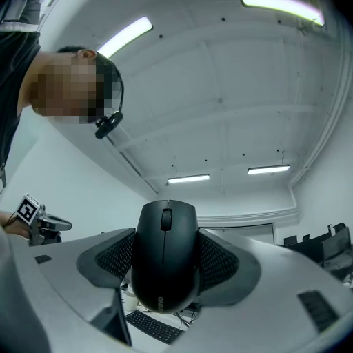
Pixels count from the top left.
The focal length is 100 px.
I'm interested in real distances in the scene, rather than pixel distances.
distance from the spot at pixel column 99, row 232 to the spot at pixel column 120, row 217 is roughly 0.75 metres
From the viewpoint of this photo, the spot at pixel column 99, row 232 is 1.85 metres away.
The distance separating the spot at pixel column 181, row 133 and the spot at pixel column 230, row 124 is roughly 1.21 metres.
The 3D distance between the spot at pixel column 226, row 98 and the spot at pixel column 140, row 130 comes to 2.12 metres.
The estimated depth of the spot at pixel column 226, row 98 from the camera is 1.71 metres.
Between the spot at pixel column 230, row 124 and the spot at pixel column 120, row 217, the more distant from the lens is the spot at pixel column 120, row 217.
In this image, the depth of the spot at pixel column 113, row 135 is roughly 2.68 metres.
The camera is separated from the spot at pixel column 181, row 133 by 2.53 metres.
